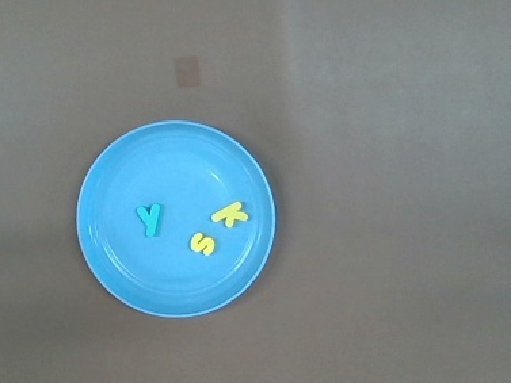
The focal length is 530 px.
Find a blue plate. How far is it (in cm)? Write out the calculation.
Pixel: (126, 263)
Endpoints: (76, 219), (275, 219)
Span in pixels = 275 - 76 = 199 px
Physical span ≈ 19.7 cm
Distance from the camera = focal length * physical span / span in pixels = 530 * 19.7 / 199 = 52.5 cm
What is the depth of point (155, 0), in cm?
52.0
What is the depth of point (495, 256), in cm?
54.7
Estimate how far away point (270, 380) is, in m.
0.56
